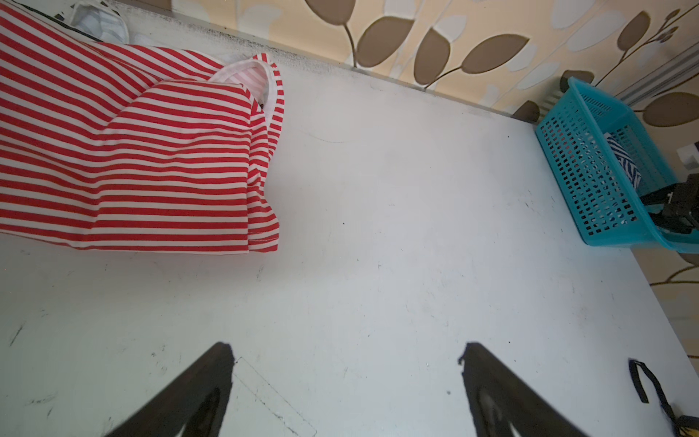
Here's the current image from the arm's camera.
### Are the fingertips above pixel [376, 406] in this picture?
Yes

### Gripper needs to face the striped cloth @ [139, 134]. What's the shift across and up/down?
Left: 18 centimeters; up: 5 centimeters

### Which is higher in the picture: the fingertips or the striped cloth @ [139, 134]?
The striped cloth @ [139, 134]

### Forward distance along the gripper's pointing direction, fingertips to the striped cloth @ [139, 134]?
Around 16 centimeters

